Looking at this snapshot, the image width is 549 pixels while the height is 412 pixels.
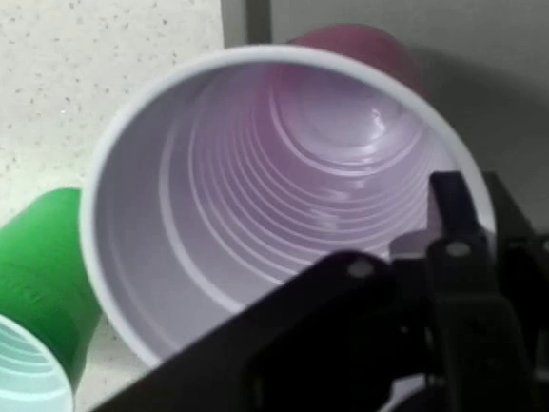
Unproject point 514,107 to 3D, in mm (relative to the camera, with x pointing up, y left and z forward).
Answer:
(48, -118, 329)

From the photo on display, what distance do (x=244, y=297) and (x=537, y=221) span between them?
0.215 m

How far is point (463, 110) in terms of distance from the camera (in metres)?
0.334

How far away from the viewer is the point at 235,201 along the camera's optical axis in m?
0.220

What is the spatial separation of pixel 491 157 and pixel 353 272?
25.0cm

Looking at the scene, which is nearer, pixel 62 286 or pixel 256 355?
pixel 256 355

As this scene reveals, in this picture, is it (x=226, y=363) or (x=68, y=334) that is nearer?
(x=226, y=363)

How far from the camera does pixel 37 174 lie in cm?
39.4

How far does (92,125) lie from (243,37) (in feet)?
0.341

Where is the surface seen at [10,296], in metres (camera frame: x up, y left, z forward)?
(-0.036, 0.106, 0.299)

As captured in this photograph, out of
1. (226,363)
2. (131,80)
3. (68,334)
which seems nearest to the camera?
(226,363)

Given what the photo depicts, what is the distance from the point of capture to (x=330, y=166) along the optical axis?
25.0 centimetres

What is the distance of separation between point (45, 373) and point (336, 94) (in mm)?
206

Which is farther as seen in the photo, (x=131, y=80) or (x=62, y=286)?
(x=131, y=80)

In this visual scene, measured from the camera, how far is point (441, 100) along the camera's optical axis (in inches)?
13.12

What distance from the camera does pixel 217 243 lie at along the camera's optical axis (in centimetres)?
20.9

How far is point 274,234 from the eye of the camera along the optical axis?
0.224 meters

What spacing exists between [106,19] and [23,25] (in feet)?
0.138

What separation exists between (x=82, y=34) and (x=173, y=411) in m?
0.290

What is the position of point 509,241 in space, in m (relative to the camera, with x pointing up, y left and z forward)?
(-0.007, -0.045, 0.132)

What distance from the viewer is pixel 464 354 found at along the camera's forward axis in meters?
0.090

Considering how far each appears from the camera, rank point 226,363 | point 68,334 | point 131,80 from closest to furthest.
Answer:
point 226,363 → point 68,334 → point 131,80

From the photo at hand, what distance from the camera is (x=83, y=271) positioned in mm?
348
